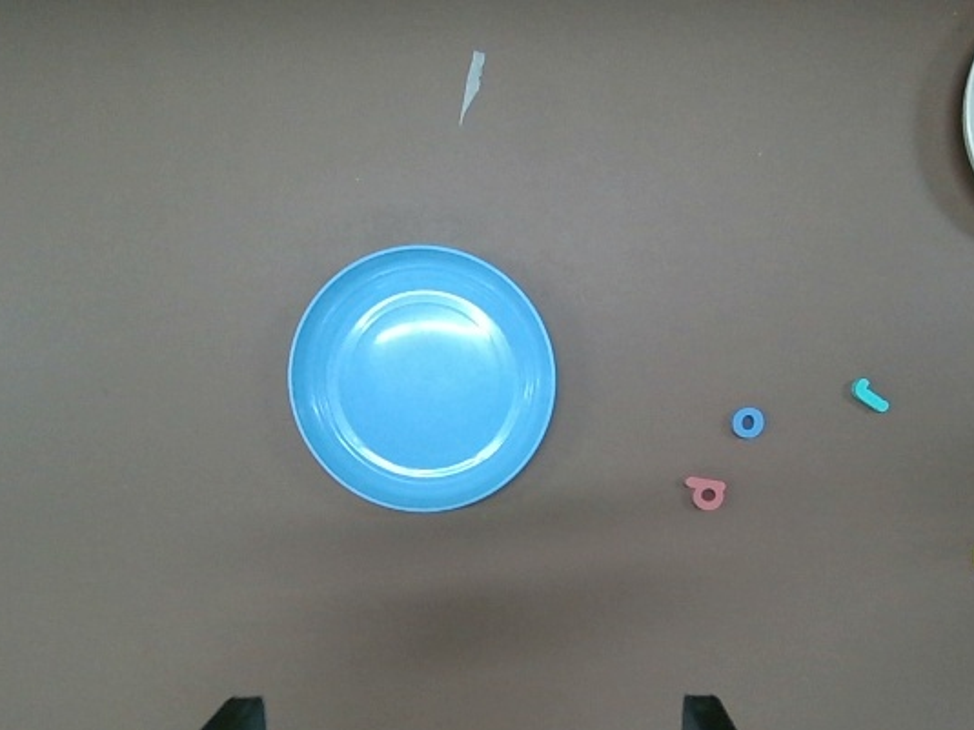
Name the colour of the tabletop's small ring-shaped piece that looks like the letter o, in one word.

Blue

the depth at the empty blue plate at column 419, row 379? Give it in inches. Leave out the unit.

21.3

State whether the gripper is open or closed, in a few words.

The gripper is open

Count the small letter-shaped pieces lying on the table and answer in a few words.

Three pieces

Can I get the width of the empty blue plate at column 419, row 379? Give it in inches. Leave out the unit.

7.8

